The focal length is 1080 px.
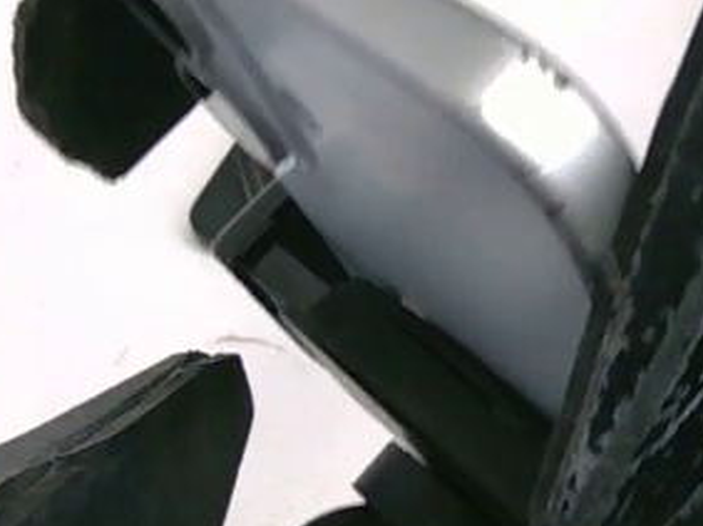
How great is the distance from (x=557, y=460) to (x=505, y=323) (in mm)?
29

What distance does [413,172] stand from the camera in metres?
0.09

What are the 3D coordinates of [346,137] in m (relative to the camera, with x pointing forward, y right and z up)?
(0.097, 0.000, 0.011)

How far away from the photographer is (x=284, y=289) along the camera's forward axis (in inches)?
6.09

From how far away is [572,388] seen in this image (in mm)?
74

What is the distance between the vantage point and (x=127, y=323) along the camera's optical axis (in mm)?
416

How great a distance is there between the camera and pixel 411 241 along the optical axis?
109 mm

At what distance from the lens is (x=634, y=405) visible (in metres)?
0.07

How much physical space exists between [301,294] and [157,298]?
27.5 cm

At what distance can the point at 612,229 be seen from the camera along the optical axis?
7.0 cm

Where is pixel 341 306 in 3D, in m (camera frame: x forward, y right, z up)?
(0.144, -0.001, -0.006)

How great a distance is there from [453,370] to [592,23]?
1.256 feet

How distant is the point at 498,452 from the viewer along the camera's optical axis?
12.7 cm

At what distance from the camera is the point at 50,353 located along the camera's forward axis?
41.3 centimetres

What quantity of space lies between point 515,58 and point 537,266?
18 mm

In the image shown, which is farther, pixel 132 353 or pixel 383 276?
pixel 132 353

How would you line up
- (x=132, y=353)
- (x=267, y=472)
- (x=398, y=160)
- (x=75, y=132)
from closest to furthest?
(x=398, y=160)
(x=75, y=132)
(x=267, y=472)
(x=132, y=353)

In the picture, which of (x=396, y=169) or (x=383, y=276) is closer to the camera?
(x=396, y=169)

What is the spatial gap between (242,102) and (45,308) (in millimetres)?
322

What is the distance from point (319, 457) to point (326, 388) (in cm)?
2.7

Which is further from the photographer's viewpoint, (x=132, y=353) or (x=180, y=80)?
(x=132, y=353)

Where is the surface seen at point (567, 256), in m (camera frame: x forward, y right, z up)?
(0.073, 0.015, 0.000)

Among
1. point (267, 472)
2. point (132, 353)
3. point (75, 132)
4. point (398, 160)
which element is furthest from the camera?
point (132, 353)
